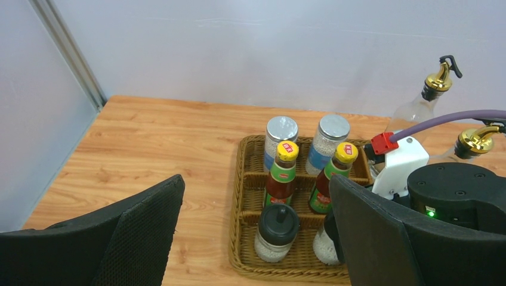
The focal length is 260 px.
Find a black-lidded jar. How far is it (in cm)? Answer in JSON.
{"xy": [278, 221], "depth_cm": 38.9}
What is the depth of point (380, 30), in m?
0.543
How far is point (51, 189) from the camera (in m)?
0.549
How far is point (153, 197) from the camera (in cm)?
10.5
